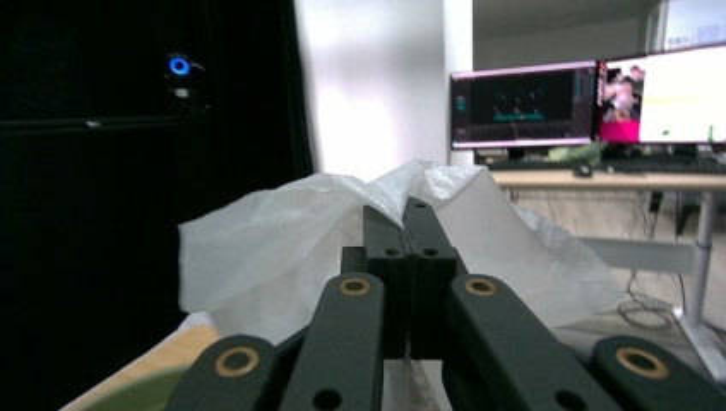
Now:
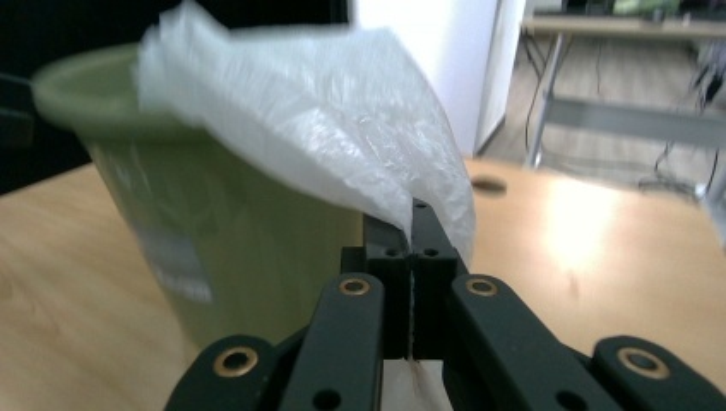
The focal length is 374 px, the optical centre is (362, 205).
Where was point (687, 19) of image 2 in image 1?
[611, 169]
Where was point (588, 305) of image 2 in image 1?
out of view
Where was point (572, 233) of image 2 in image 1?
out of view
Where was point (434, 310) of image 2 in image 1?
on the gripper
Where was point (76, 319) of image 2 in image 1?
out of view
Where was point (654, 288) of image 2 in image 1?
out of view
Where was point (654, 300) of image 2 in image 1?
out of view
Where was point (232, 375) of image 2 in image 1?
on the gripper
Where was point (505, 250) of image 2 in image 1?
out of view
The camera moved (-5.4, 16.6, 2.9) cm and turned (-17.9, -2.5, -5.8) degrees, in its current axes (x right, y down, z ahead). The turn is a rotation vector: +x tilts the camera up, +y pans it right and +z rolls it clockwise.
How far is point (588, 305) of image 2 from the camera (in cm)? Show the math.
Same point in image 1: out of view, so can't triangulate
Estimated depth: about 31.9 cm
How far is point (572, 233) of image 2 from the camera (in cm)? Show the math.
Same point in image 1: out of view, so can't triangulate
Estimated depth: about 40.8 cm
